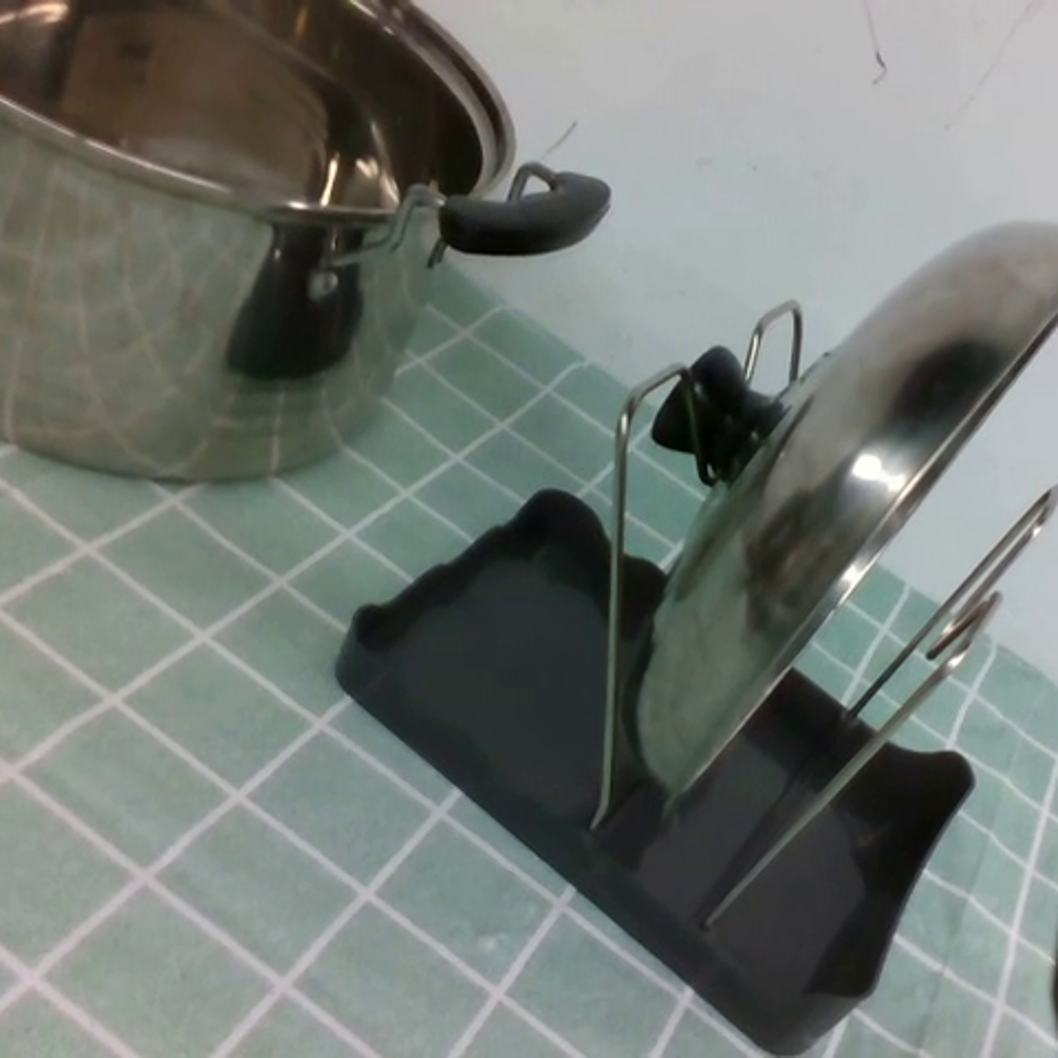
Roughly how long would you say the lid is? That's around 172 mm.
